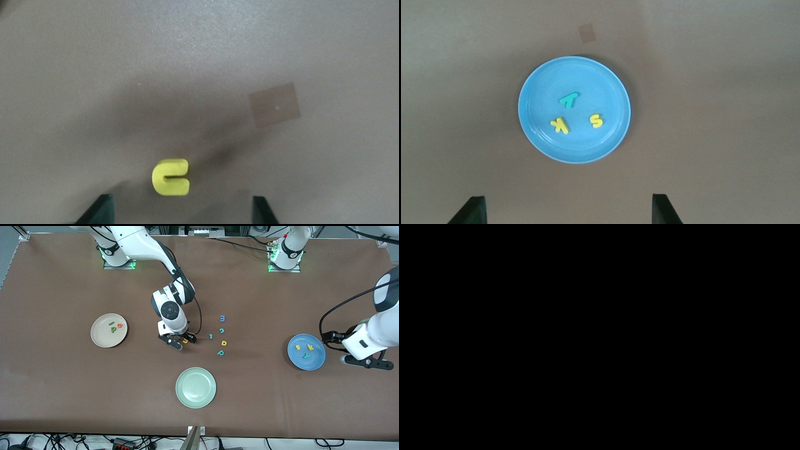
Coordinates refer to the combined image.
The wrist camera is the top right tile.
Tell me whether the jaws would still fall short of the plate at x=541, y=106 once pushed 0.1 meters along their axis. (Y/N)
Y
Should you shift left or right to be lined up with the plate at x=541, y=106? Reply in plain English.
Should be left.
